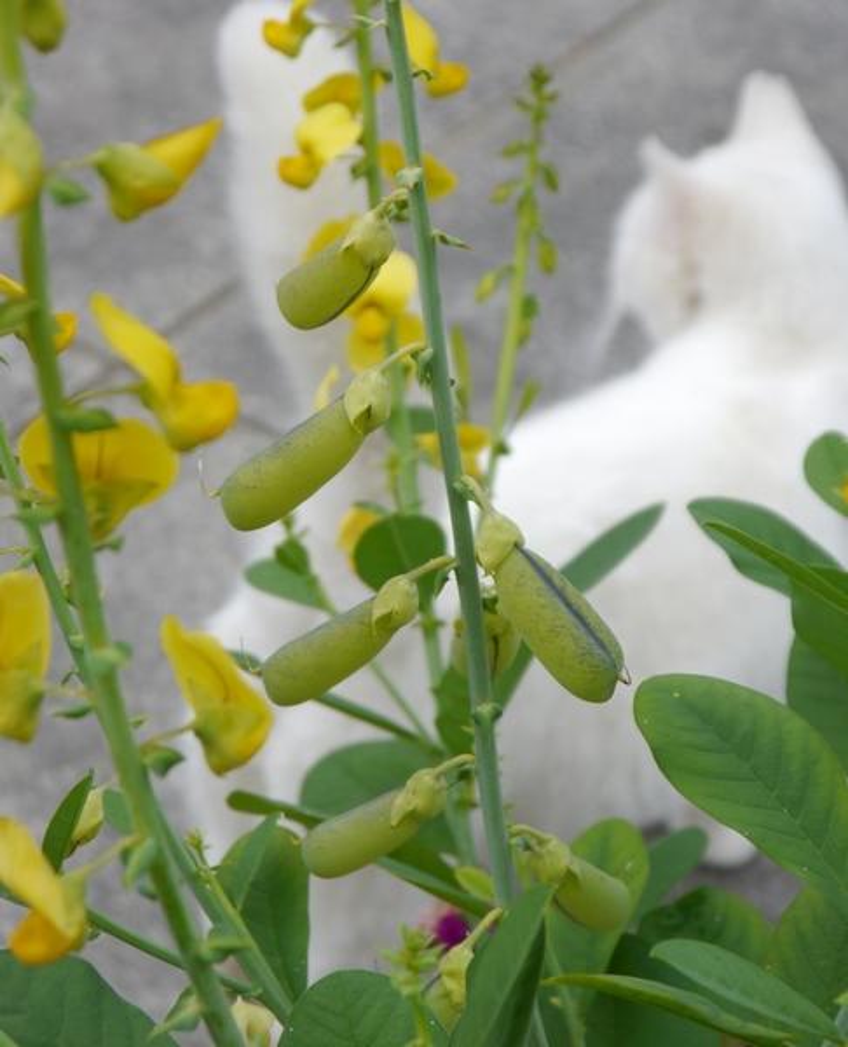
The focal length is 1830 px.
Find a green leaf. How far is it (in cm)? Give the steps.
Location: (676, 1005)
Edge pixels: (547, 979), (786, 1040)
Apparent size = √((786 − 547)² + (1040 − 979)²) = 247 px
Real size ≈ 4.8 cm
Depth = focal length × real size / apparent size = 1830 × 4.8 / 247 = 35.6 cm
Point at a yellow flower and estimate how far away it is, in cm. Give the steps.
Location: (217, 697)
Edge pixels: (171, 615), (248, 759)
Apparent size = √((248 − 171)² + (759 − 615)²) = 163 px
Real size ≈ 3.1 cm
Depth = focal length × real size / apparent size = 1830 × 3.1 / 163 = 34.8 cm
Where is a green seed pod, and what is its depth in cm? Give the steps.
Location: (306, 456)
Edge pixels: (229, 520), (388, 386)
Apparent size = √((388 − 229)² + (520 − 386)²) = 208 px
Real size ≈ 3.8 cm
Depth = focal length × real size / apparent size = 1830 × 3.8 / 208 = 33.4 cm
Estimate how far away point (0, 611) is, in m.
0.34
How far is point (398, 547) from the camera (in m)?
0.51
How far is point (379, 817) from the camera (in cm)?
35.6
